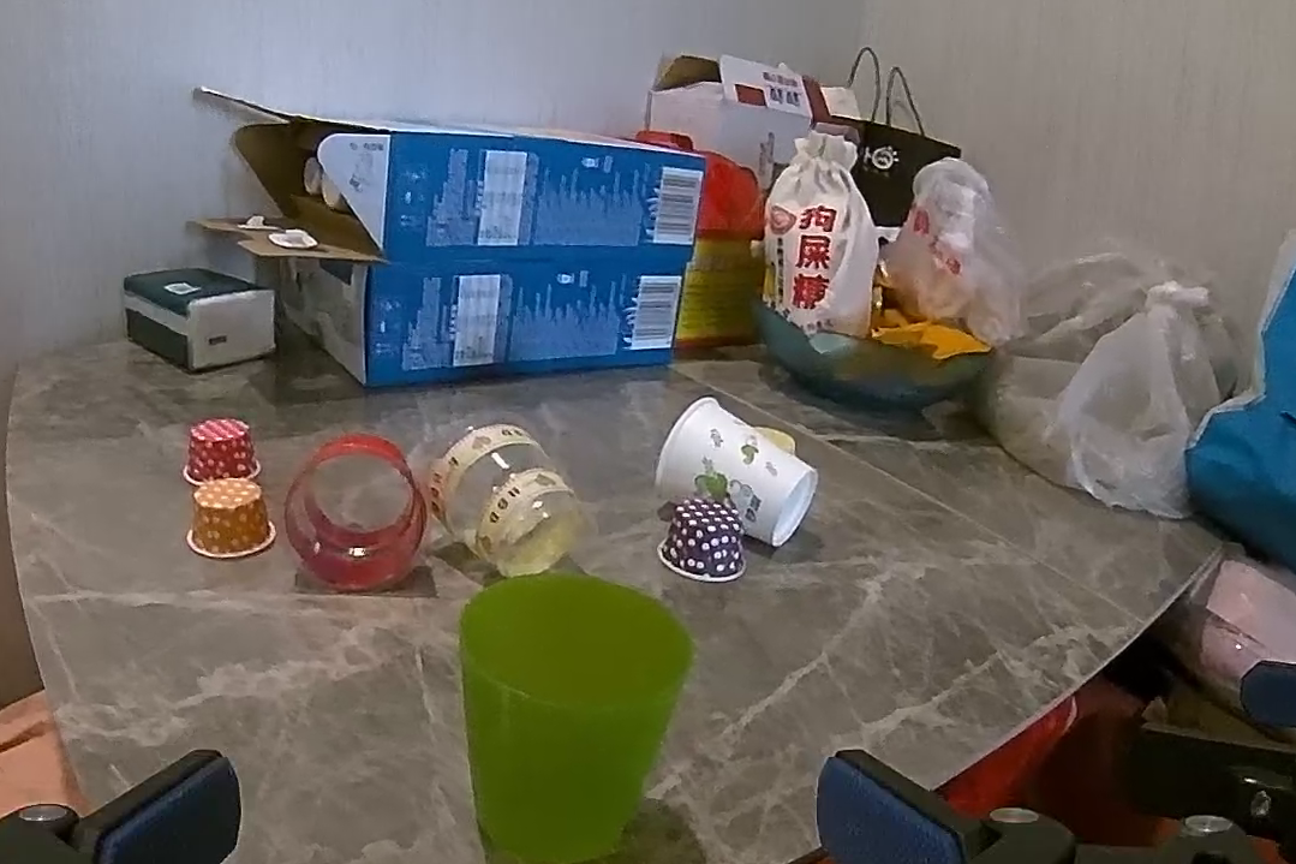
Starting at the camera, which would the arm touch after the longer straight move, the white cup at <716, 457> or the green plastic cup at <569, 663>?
The white cup.
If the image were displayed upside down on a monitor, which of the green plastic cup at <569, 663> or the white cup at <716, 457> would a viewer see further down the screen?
The white cup.
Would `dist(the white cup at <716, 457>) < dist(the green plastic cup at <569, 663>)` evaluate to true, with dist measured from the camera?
No.
